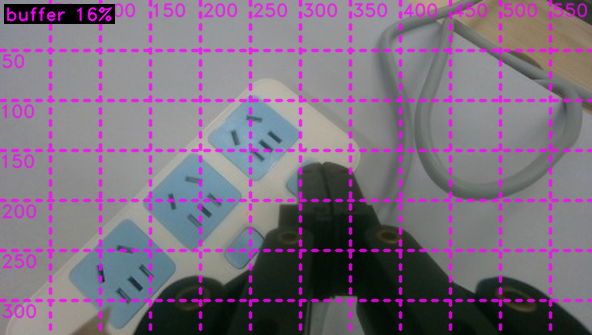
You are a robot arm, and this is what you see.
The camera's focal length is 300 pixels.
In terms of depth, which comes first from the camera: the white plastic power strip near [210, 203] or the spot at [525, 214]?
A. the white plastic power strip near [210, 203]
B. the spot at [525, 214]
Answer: A
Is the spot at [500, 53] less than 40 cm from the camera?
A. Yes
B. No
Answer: A
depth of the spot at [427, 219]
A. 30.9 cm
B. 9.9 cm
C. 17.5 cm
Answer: C
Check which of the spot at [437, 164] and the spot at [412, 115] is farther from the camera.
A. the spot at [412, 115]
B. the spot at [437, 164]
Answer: A
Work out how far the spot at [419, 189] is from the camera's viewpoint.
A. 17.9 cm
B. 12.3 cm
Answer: A
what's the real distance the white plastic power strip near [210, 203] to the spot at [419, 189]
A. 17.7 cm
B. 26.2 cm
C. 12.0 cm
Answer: C
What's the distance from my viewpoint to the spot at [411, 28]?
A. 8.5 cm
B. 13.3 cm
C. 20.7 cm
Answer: C
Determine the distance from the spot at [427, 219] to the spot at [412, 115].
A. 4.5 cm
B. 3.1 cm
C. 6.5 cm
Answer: C
